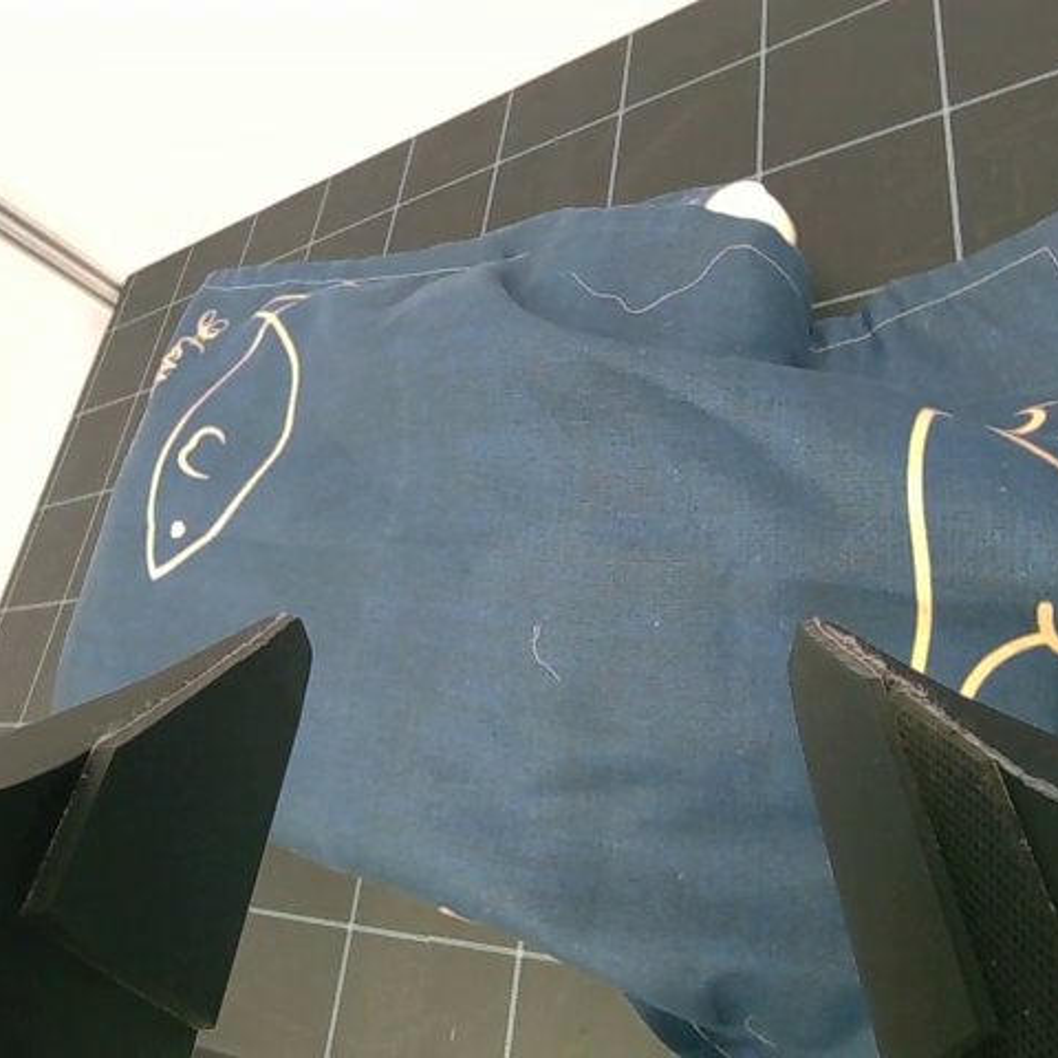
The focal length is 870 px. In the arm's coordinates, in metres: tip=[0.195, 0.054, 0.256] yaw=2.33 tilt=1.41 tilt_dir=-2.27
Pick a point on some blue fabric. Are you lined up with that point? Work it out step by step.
Blue fabric: pixel (580, 532)
Where the gripper would land if lowered straight down: (895, 835)
Offset right in the image ≈ -0.083 m
Offset up in the image ≈ 0.112 m
Image right, in the arm's axes = (cos(yaw), sin(yaw)) = (cos(2.33), sin(2.33)) = (-0.688, 0.725)
Image up, in the arm's axes = (-sin(yaw), cos(yaw)) = (-0.725, -0.688)
Move = offset right · image right + offset up · image up = -0.083 · (-0.688, 0.725) + 0.112 · (-0.725, -0.688) = (-0.024, -0.137) m
New position = tip + move = (0.195, 0.054) + (-0.024, -0.137) = (0.171, -0.083) m
Distance to move = √((-0.024)² + (-0.137)²) = 0.139 m
Lined up (within 0.02 m)? 0.139 ≥ 0.02, so no
